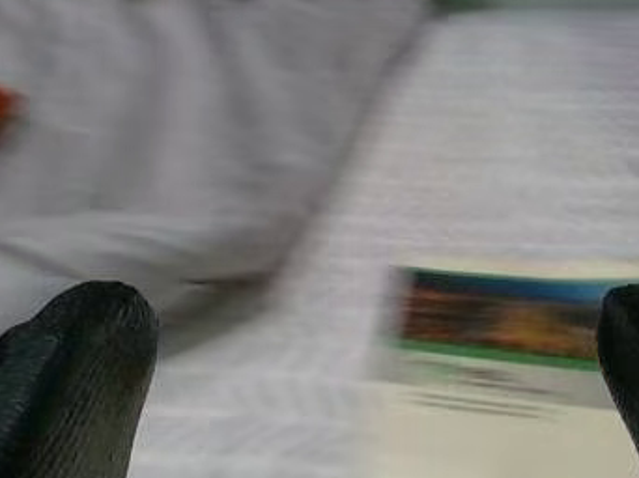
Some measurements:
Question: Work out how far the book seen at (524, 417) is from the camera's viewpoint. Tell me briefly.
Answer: About 240 millimeters.

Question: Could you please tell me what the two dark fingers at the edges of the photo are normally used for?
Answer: Gripping and picking up objects

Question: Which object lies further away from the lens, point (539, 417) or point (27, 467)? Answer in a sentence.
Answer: It's point (539, 417).

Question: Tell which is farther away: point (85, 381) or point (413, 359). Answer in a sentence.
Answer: That's point (413, 359).

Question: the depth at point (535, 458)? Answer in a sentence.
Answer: It's 228 millimeters away.

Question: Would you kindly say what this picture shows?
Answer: It is a blurry close view of grey fabric and a cream printed item with a picture on a pale surface, seen between two dark gripper fingers.

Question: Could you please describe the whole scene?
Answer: Two dark gripper fingers frame a blurry view of a pale, faintly striped surface. Rumpled grey fabric fills the upper left, with a small patch of orange-red at the left edge. At the lower right is a cream-coloured printed item with a dark, colourful picture and a green border.

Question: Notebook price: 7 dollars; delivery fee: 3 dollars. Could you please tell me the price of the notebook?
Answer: 7 dollars

